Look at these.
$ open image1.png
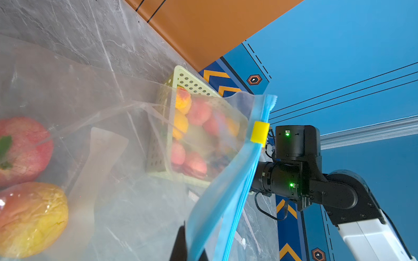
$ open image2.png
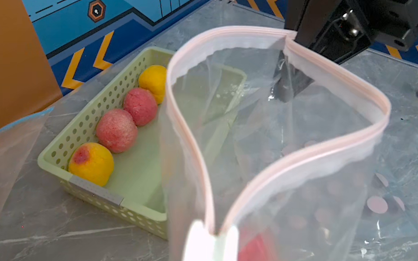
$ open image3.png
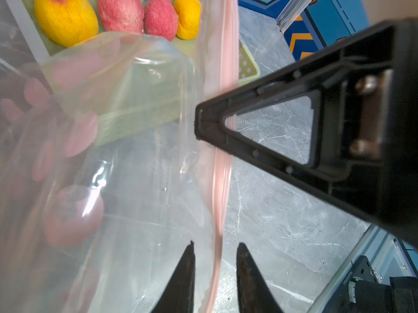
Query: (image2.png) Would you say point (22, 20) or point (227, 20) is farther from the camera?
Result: Point (227, 20)
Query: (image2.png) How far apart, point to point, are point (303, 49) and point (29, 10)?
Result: Approximately 0.522 m
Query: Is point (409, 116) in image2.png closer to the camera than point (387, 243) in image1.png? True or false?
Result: False
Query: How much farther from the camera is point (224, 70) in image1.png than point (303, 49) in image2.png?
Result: 0.382 m
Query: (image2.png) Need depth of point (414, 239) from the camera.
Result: Approximately 0.427 m
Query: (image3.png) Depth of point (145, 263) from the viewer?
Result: Approximately 0.222 m
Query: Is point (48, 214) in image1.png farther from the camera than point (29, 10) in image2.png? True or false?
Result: False
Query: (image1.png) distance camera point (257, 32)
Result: Approximately 0.474 m
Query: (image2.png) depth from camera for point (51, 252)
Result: Approximately 0.417 m
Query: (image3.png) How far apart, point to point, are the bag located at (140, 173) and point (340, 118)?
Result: Approximately 0.239 m
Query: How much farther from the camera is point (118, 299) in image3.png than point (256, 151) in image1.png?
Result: 0.082 m
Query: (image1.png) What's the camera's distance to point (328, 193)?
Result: Approximately 0.281 m
